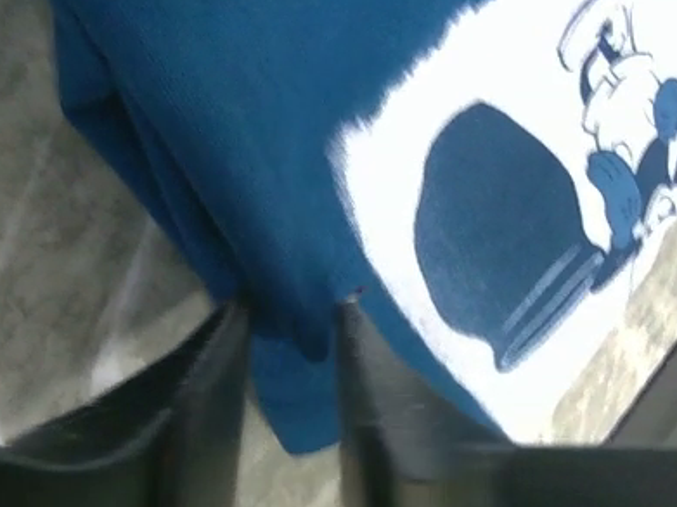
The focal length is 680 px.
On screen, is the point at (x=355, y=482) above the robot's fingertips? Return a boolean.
false
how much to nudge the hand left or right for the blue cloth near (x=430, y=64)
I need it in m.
0.032 m to the right
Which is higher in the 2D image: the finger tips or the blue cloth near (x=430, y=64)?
the blue cloth near (x=430, y=64)
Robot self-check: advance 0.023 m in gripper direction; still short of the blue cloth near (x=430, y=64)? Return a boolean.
true
